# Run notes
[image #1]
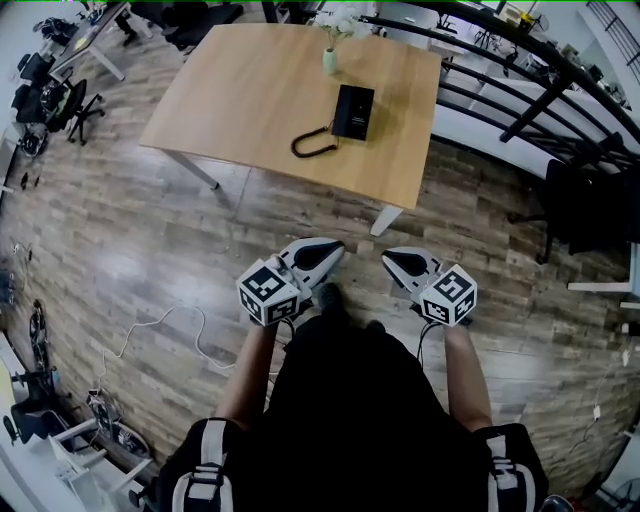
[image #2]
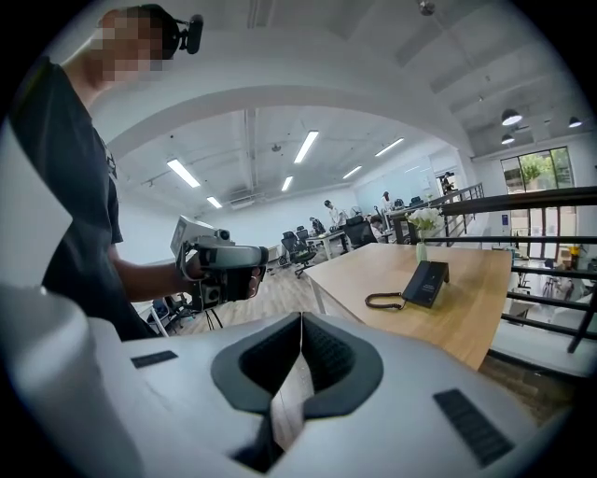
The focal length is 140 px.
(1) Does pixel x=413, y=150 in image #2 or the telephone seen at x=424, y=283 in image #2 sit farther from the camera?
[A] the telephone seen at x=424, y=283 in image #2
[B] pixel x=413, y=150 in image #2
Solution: [B]
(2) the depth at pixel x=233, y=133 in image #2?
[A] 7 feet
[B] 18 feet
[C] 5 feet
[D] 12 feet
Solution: [A]
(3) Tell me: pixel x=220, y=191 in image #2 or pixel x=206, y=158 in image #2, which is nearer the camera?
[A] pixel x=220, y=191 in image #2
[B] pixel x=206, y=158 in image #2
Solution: [B]
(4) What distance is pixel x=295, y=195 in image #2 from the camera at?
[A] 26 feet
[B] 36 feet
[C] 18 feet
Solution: [C]
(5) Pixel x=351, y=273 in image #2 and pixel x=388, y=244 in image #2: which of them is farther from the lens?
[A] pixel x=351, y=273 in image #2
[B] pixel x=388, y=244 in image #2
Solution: [B]
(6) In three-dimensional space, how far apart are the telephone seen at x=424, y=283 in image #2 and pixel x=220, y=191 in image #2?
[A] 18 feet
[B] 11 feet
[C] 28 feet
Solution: [A]
